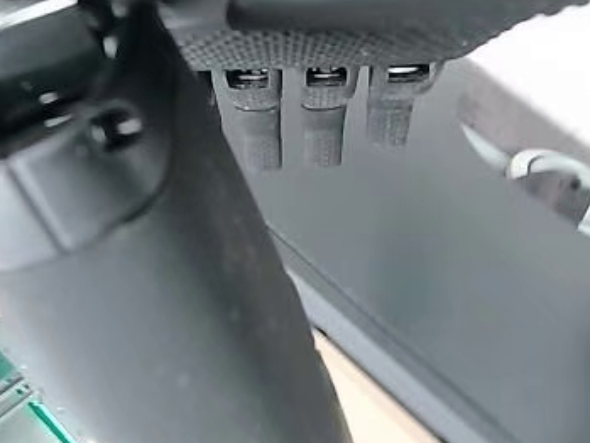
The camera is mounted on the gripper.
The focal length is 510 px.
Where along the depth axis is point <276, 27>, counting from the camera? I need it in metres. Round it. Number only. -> 0.07
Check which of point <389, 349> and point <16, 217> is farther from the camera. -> point <389, 349>
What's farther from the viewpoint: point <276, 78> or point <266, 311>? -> point <276, 78>
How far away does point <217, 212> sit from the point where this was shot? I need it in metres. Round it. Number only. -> 0.07
